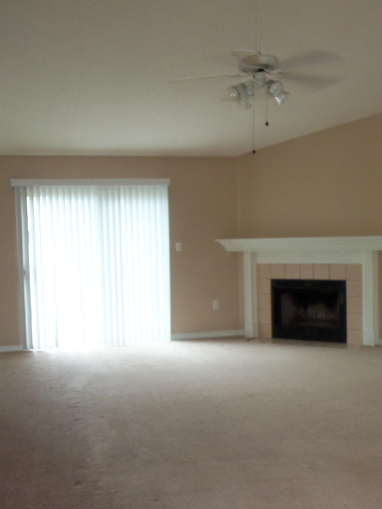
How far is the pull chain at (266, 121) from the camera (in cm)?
419.0
